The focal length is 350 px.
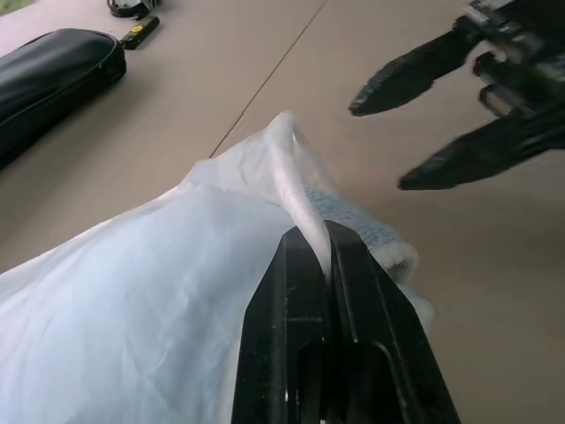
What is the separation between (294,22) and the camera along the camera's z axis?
40.6 centimetres

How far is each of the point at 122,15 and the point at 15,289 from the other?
38.7 centimetres

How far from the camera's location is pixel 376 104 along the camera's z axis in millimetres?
185

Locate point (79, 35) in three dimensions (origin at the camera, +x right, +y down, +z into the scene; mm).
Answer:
(-187, -164, 309)

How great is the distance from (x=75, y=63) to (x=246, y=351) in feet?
1.058

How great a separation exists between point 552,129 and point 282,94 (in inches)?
8.36

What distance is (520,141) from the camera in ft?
0.445

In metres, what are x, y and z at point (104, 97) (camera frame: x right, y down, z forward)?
(-0.157, -0.103, 0.301)

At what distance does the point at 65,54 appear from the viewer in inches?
11.34

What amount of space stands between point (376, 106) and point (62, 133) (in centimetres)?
24.1

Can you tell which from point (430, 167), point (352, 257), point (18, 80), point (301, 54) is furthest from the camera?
point (301, 54)

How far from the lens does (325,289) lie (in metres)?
0.067

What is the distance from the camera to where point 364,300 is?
62 mm

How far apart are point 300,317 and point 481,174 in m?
0.124

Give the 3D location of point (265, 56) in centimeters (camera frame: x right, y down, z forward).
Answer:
(-1.6, -15.8, 34.7)

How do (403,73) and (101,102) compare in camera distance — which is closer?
(403,73)

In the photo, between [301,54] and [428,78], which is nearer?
[428,78]

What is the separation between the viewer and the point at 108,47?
0.311m

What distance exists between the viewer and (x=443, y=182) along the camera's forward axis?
0.479 ft

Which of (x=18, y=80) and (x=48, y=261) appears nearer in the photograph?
(x=48, y=261)

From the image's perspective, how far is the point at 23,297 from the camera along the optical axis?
138mm

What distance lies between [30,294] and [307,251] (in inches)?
5.15

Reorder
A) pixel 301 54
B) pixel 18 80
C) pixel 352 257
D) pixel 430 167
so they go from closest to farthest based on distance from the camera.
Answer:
1. pixel 352 257
2. pixel 430 167
3. pixel 18 80
4. pixel 301 54
